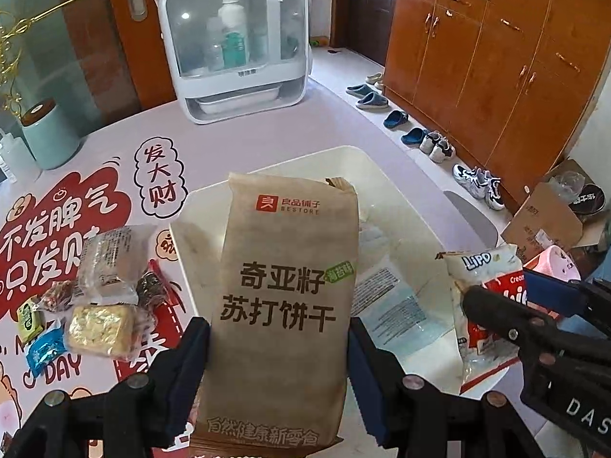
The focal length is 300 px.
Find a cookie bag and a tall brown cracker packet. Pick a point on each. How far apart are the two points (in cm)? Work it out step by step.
Cookie bag: pixel (497, 269), depth: about 12.3 cm
Tall brown cracker packet: pixel (274, 378), depth: about 10.2 cm
Offset across the image: about 12.3 cm
Depth offset = 12.3 - 10.2 = 2.1 cm
Straight-line distance = sqrt(offset across the image^2 + depth offset^2) = sqrt(12.3^2 + 2.1^2) = 12.5 cm
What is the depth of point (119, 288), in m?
0.301
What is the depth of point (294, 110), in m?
0.544
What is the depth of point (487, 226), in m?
0.756
